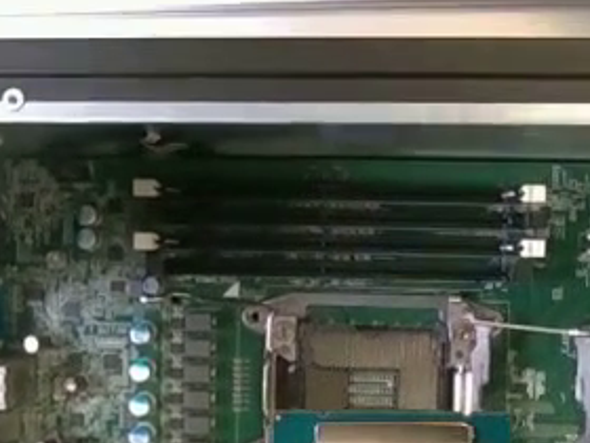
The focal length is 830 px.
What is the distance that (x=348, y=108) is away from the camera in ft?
0.60

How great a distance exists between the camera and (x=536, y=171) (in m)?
0.33

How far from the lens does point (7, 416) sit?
327mm

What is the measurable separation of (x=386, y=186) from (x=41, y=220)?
5.60 inches

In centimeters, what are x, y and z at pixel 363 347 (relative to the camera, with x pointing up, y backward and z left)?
(-5.0, -32.9, -2.8)

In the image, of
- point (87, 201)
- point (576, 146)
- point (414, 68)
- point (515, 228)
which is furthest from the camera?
point (87, 201)

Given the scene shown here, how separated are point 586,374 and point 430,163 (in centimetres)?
10.5

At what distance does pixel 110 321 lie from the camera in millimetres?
340

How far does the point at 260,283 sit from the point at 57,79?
160mm

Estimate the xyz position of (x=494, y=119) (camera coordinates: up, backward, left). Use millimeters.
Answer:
(22, -180, -43)

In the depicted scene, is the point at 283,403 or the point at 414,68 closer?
the point at 414,68

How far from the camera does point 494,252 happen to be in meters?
0.32

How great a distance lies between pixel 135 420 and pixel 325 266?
0.329 feet

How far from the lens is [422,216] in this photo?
1.076ft

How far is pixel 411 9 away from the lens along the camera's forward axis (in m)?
0.18

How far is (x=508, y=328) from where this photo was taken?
0.32 meters

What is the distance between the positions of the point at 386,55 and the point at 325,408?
184 mm

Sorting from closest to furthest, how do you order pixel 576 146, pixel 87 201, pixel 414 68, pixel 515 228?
pixel 414 68 < pixel 576 146 < pixel 515 228 < pixel 87 201

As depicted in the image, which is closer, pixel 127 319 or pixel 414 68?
pixel 414 68

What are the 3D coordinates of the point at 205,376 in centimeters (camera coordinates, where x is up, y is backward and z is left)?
(-6.2, -32.9, 3.5)

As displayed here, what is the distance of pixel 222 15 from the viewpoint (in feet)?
0.61

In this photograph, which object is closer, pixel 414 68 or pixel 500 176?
pixel 414 68

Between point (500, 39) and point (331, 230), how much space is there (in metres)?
0.16
